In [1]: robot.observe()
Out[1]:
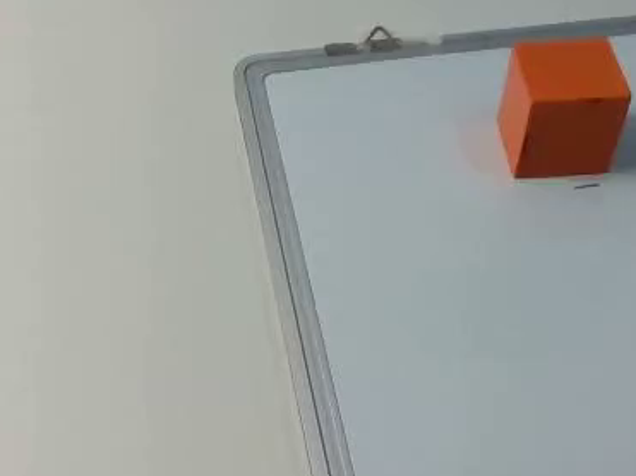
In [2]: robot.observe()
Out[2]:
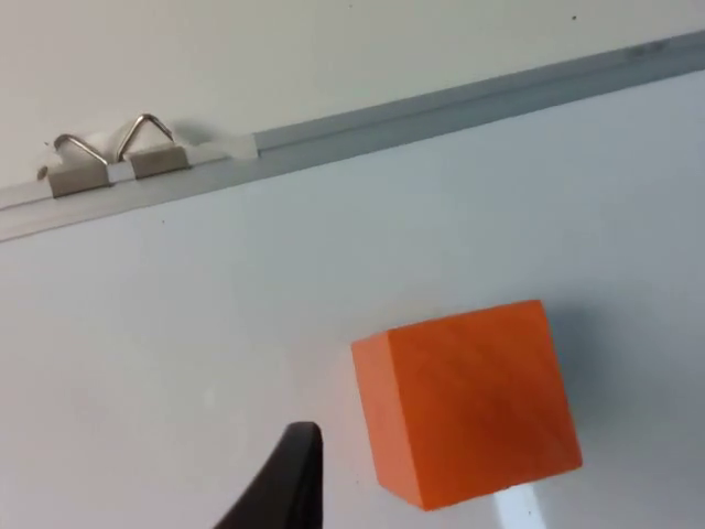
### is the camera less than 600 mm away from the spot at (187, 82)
yes

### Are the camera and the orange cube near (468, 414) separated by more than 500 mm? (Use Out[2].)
no

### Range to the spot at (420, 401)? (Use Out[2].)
It's roughly 194 mm from the lens.

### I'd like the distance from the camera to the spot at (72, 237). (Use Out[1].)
The depth is 535 mm.

